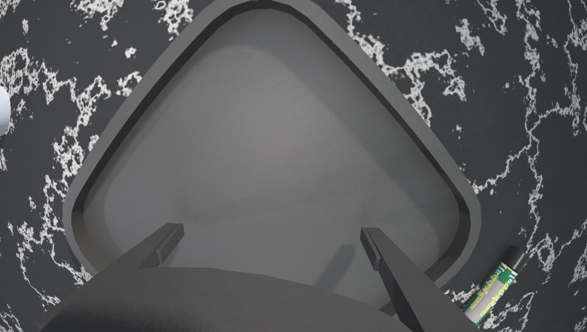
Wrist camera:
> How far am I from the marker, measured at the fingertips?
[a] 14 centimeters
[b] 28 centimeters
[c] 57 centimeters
a
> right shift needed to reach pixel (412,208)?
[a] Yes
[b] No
a
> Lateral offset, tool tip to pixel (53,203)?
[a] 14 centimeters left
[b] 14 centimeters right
a
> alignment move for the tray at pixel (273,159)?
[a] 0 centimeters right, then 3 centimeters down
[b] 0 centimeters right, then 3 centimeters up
b
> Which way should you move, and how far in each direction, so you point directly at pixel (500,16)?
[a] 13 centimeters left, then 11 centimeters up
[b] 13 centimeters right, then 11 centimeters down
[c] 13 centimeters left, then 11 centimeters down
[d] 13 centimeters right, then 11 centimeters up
d
